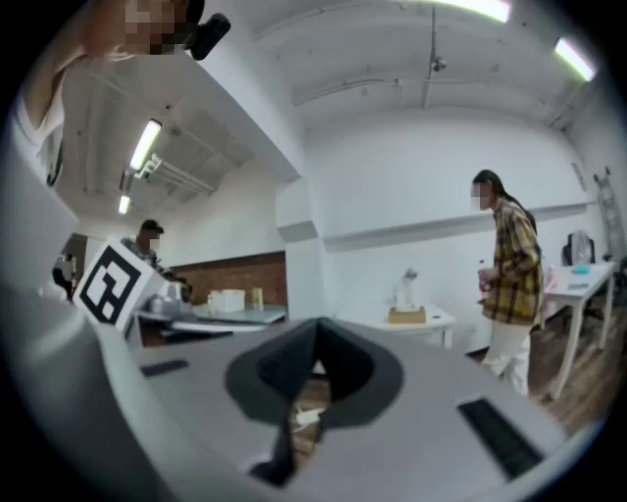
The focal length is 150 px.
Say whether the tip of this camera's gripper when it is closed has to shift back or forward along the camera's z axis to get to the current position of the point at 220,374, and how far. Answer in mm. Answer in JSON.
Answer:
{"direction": "back", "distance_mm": 68}

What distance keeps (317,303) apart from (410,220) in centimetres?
115.1

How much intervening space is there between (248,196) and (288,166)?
100.9 centimetres

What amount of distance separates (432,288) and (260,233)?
200.7 cm

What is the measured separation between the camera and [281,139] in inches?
46.58

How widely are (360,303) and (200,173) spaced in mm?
3509

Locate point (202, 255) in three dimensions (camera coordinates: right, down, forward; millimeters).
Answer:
(-2006, 131, 2253)

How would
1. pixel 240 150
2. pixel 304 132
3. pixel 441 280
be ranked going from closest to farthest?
pixel 441 280 < pixel 304 132 < pixel 240 150

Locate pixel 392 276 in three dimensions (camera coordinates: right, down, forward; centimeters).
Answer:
(74.0, 26.9, 131.5)

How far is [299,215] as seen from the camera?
1.391 metres

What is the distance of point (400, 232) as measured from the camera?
134.7cm

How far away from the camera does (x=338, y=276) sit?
1.501 m

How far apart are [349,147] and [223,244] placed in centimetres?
218.7

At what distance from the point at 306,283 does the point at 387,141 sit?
5.923 feet

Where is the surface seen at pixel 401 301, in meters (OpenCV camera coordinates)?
(0.732, 0.456, 1.120)

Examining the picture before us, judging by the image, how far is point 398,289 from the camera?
3.754 ft

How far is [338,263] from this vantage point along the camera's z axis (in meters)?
1.521

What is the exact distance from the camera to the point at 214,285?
7.235 ft

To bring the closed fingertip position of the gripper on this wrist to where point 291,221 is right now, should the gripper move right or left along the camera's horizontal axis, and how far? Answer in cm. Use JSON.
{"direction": "left", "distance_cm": 22.5}

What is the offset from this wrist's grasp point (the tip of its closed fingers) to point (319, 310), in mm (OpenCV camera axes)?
(50, 532, 1221)

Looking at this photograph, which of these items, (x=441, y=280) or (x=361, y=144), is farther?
(x=361, y=144)

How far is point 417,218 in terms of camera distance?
116.5 centimetres

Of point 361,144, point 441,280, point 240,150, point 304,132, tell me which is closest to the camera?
point 441,280

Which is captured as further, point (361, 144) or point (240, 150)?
point (240, 150)

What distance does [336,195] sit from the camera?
1478 mm

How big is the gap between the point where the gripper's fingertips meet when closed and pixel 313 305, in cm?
134.7

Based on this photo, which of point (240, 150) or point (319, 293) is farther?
point (240, 150)
